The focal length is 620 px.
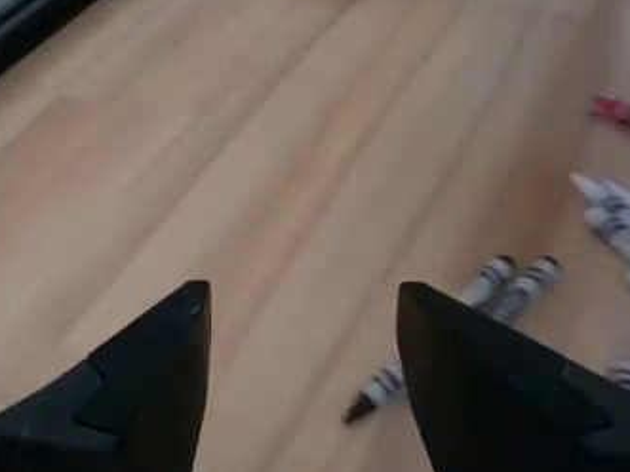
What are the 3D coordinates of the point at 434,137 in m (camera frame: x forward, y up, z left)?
(0.291, 0.046, -0.055)

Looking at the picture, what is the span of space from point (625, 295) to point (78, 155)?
236 millimetres

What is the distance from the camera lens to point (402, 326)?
10.7 centimetres

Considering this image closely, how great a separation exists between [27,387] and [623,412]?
200mm

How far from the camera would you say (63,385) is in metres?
0.065

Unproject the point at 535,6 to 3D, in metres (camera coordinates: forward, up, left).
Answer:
(0.352, 0.129, -0.123)

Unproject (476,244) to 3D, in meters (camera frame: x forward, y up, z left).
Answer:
(0.258, -0.003, -0.065)

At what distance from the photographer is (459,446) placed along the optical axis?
0.284 ft

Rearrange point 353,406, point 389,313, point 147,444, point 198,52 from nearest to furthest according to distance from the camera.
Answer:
point 147,444, point 353,406, point 389,313, point 198,52

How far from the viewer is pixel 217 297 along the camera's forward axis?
0.778 ft

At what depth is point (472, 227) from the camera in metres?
0.262

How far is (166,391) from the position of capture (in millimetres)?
70

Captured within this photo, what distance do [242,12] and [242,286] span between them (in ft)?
0.584

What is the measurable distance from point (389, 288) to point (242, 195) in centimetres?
7.4

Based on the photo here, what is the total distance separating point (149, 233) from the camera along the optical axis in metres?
0.252

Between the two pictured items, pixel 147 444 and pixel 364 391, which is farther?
pixel 364 391

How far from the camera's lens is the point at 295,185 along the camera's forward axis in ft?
0.890

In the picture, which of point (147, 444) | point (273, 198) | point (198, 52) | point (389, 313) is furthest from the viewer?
point (198, 52)

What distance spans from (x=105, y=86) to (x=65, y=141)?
0.040 m

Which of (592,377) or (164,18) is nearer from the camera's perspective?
(592,377)

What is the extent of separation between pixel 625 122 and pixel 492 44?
7.7 cm

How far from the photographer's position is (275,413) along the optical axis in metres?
0.213
